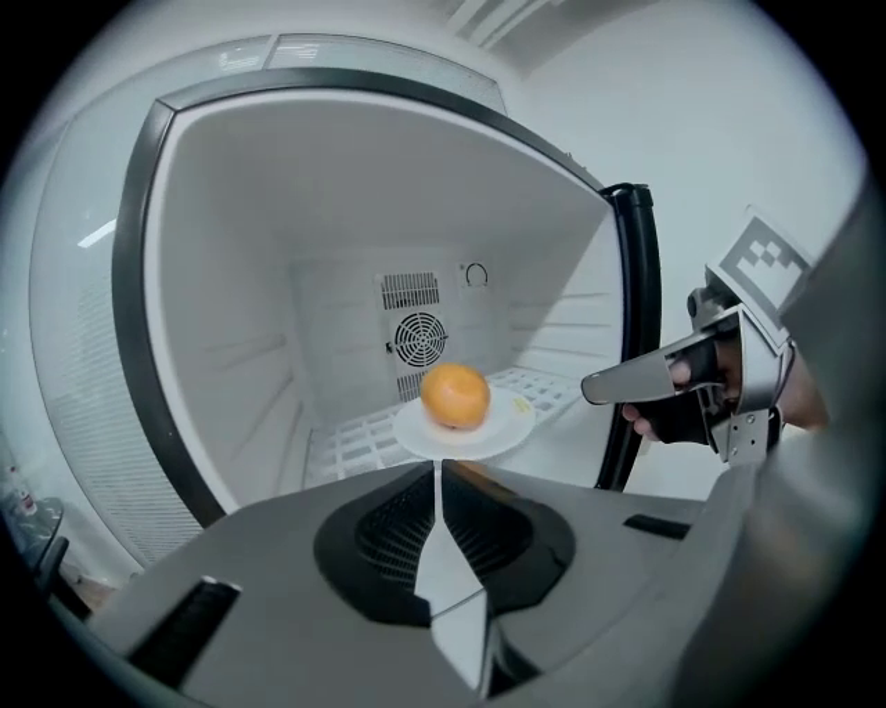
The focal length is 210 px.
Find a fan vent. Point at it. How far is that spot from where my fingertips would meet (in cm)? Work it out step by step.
Where the fingertips would meet: at (458, 449), depth ≈ 11.0 cm
Fan vent: at (420, 338), depth ≈ 30.0 cm
Forward = object depth - fingertip depth = 30.0 - 11.0 = 19.0 cm
Right of the fingertips ≈ -4.3 cm
Down from the fingertips ≈ -7.6 cm
Distance = √(forward² + right² + down²) = √(19.0² + (-4.3)² + (-7.6)²) = 20.9 cm
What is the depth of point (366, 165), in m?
0.10
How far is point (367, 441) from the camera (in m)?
0.21
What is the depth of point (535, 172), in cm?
12.6
